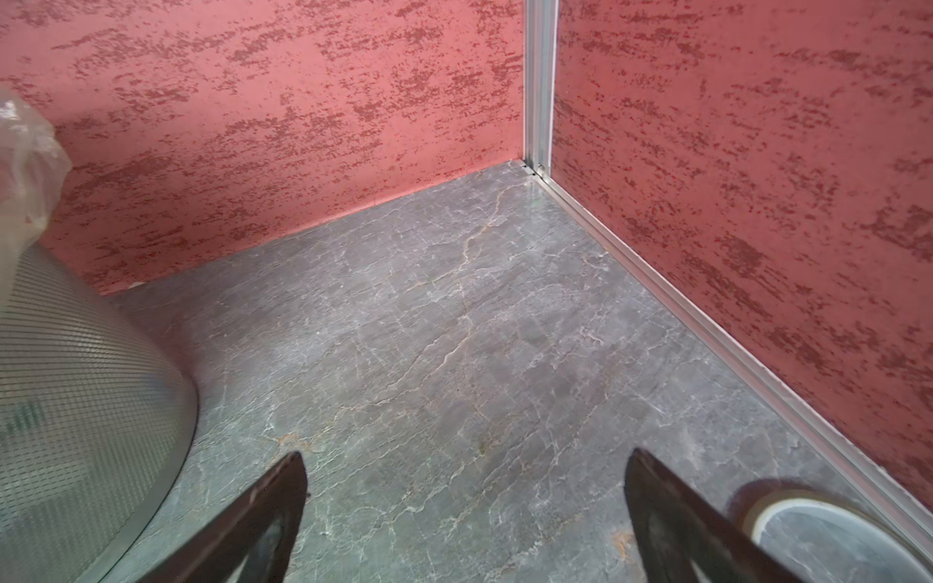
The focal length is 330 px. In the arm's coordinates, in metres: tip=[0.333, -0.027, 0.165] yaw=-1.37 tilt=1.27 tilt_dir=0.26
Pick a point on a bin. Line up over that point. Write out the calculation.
Bin: pixel (76, 378)
Spot straight below the gripper: (503, 560)
Error right in the picture ≈ -0.251 m
Error up in the picture ≈ 0.077 m
Picture right, in the arm's axes = (cos(yaw), sin(yaw)) = (cos(-1.37), sin(-1.37)) = (0.199, -0.980)
Picture up, in the arm's axes = (-sin(yaw), cos(yaw)) = (0.980, 0.199)
Move = error right × picture right + error up × picture up = -0.251 × (0.199, -0.980) + 0.077 × (0.980, 0.199) = (0.026, 0.261) m
Goal = tip + move = (0.333, -0.027) + (0.026, 0.261) = (0.359, 0.234) m
Distance to move = √(0.026² + 0.261²) = 0.262 m
Lined up to begin with (within 0.02 m)? 0.262 ≥ 0.02, so no
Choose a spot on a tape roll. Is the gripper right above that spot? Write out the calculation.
Tape roll: pixel (827, 540)
Spot straight below the gripper: (503, 560)
Error right in the picture ≈ 0.177 m
Error up in the picture ≈ 0.003 m
Picture right, in the arm's axes = (cos(yaw), sin(yaw)) = (cos(-1.37), sin(-1.37)) = (0.199, -0.980)
Picture up, in the arm's axes = (-sin(yaw), cos(yaw)) = (0.980, 0.199)
Move = error right × picture right + error up × picture up = 0.177 × (0.199, -0.980) + 0.003 × (0.980, 0.199) = (0.038, -0.173) m
Goal = tip + move = (0.333, -0.027) + (0.038, -0.173) = (0.371, -0.200) m
Distance to move = √(0.038² + (-0.173)²) = 0.177 m
Lined up (within 0.02 m)? 0.177 ≥ 0.02, so no
